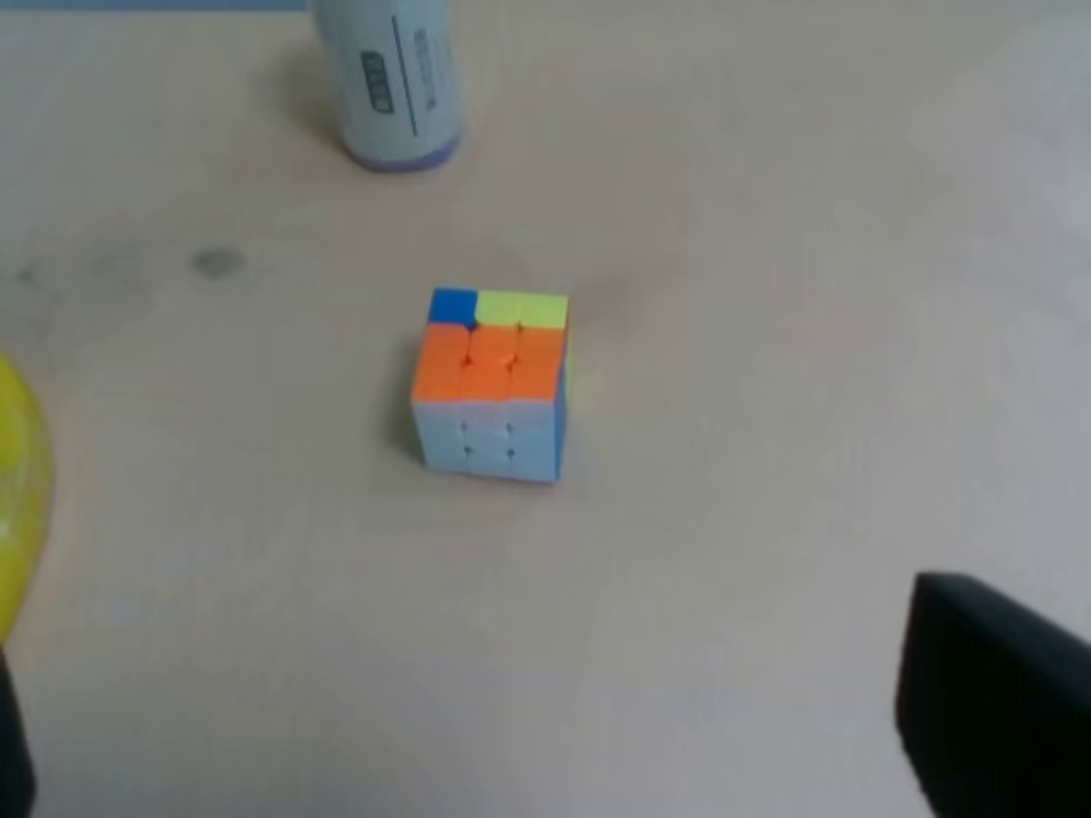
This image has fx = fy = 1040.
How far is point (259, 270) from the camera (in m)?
0.51
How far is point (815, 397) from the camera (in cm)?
45.0
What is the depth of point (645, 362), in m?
0.47
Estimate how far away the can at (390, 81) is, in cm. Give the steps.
Actual size ≈ 6.3 cm
Edge pixels: (333, 88), (457, 73)
Apparent size = sqrt((457 - 333)^2 + (88 - 73)^2) = 125 px
Depth = focal length * actual size / apparent size = 1040 * 6.3 / 125 = 52.4 cm
